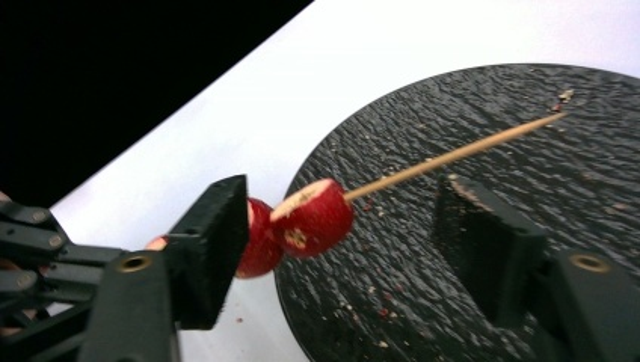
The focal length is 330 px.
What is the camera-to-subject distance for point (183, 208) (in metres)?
0.302

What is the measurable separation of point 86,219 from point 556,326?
1.428 ft

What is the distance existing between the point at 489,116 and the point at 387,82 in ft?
0.384

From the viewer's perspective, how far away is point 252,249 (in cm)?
11.6

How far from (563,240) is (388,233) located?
77 millimetres

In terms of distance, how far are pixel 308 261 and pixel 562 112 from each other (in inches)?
6.18

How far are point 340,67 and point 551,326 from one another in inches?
12.81

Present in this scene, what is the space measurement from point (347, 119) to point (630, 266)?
16.8cm

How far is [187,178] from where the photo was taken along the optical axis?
33.3 cm

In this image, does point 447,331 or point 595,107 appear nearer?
point 447,331

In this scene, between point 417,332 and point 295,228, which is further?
point 417,332

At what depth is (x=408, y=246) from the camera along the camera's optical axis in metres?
0.168

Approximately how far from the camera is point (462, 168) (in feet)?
0.605

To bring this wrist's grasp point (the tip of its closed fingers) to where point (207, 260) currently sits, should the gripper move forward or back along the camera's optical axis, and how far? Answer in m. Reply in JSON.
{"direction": "back", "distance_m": 0.039}

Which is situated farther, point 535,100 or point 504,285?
point 535,100

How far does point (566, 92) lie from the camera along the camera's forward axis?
0.575ft

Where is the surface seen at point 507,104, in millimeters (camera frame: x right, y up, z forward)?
(111, 45, 192)

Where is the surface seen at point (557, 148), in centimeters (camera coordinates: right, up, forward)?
(12.0, 1.6, 16.4)

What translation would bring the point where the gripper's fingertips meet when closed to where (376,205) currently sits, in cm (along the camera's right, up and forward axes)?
(2.5, -0.8, 8.1)

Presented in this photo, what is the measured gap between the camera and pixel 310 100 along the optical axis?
0.330 metres

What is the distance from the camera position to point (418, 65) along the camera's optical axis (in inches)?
11.37

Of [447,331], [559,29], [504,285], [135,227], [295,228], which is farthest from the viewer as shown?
[135,227]

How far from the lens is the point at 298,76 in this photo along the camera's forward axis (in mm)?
380

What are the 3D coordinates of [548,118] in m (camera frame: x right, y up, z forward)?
(0.123, 0.033, 0.175)

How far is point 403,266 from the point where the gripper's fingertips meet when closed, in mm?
70

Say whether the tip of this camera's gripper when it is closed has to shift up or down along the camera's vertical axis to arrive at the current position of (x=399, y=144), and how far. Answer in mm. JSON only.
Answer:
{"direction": "up", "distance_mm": 30}

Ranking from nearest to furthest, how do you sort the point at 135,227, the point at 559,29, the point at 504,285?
the point at 504,285 < the point at 559,29 < the point at 135,227
